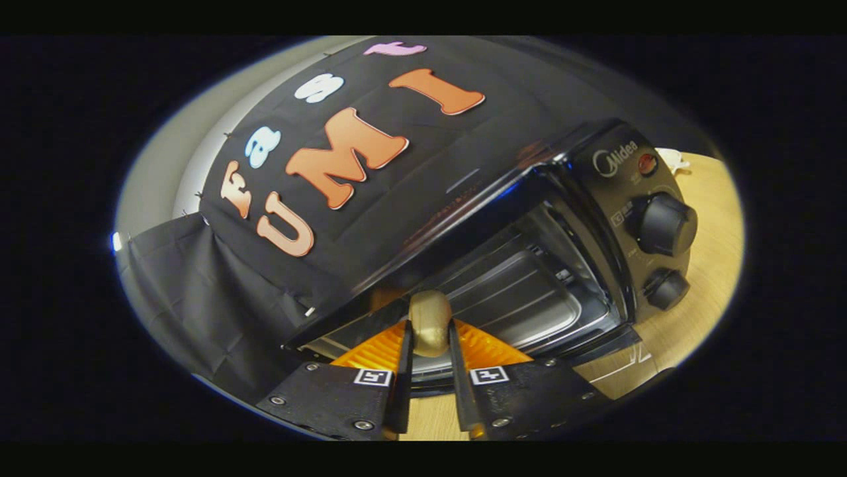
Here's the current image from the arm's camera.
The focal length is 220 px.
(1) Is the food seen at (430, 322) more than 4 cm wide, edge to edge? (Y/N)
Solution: N
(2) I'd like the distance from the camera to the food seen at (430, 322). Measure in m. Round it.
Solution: around 0.13 m
